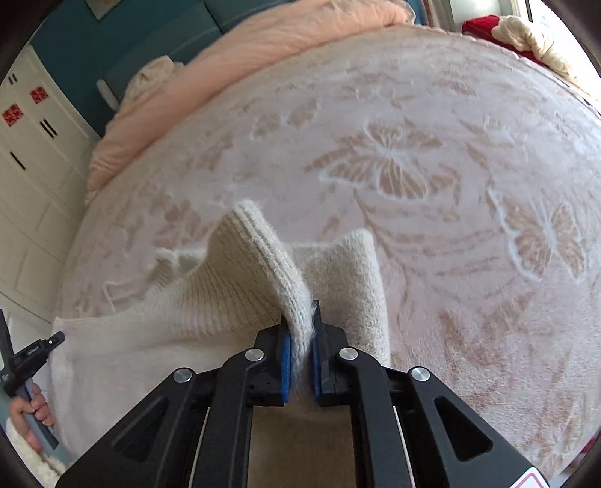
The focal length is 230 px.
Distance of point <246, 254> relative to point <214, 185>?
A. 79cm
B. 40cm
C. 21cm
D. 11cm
C
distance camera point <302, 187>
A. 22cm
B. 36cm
A
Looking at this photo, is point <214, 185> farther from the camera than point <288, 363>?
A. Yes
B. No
A
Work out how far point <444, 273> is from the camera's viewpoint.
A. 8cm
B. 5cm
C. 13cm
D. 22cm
C
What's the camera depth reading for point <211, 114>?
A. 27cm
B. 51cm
B
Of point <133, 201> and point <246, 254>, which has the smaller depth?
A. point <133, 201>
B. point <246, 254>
B
